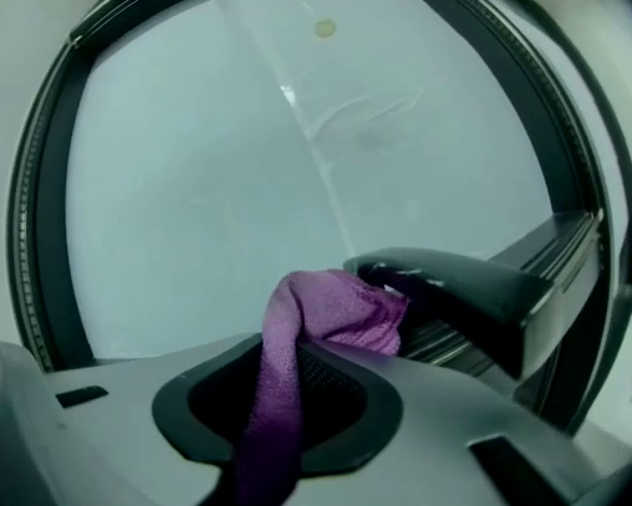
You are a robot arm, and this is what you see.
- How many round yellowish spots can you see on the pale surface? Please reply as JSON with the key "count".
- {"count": 1}
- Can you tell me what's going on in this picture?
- A close-up gripper view shows a purple cloth draped by a dark gripper finger, in front of a pale, shiny surface with a dark curved border.
- Quick one: depth of the spot at (283, 240) in m?
- 0.170 meters
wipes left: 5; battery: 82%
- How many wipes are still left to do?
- There are 5 wipes left to do.
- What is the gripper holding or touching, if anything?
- A purple cloth
